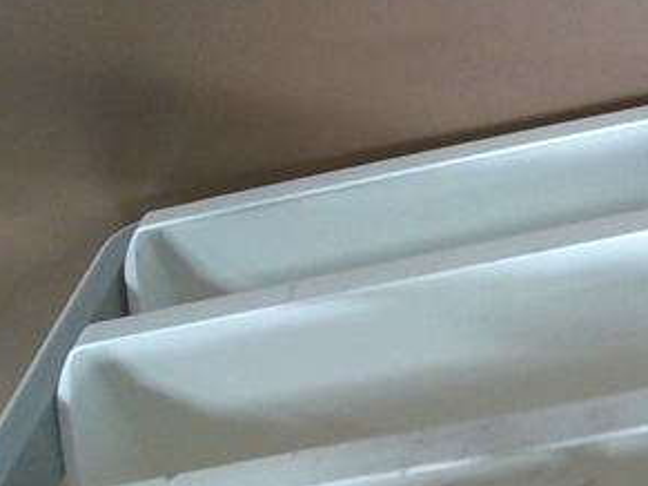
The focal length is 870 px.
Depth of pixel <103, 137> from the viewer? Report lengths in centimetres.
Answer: ~32.3 centimetres.
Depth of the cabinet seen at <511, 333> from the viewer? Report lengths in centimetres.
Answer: ~24.8 centimetres.
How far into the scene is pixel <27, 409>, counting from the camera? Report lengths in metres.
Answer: ~0.254 metres.
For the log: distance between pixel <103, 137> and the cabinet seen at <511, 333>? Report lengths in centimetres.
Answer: ~16.5 centimetres.
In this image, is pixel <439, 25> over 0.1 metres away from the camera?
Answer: Yes.
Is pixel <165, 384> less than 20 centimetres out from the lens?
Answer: No.
